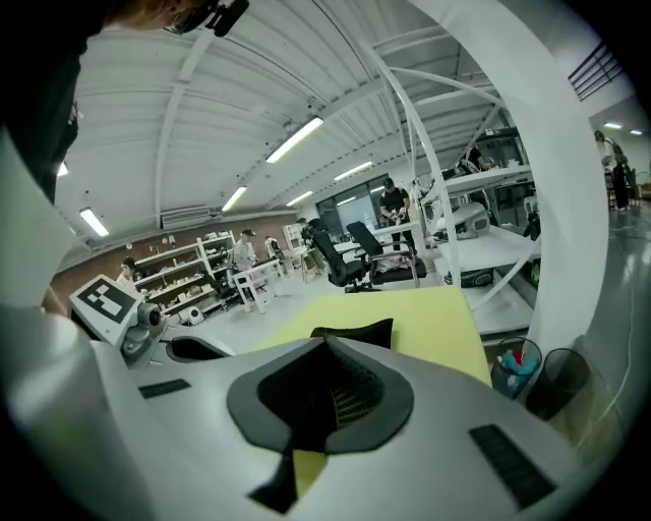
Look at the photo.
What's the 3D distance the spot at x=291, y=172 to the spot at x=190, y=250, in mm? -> 3548 millimeters.
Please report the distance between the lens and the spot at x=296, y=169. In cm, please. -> 371.8 centimeters.
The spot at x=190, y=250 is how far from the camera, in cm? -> 346.1 centimeters.
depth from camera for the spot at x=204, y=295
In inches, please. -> 141.9 inches.
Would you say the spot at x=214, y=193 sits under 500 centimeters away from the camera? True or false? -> True.
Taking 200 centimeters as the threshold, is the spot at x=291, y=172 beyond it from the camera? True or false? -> True.
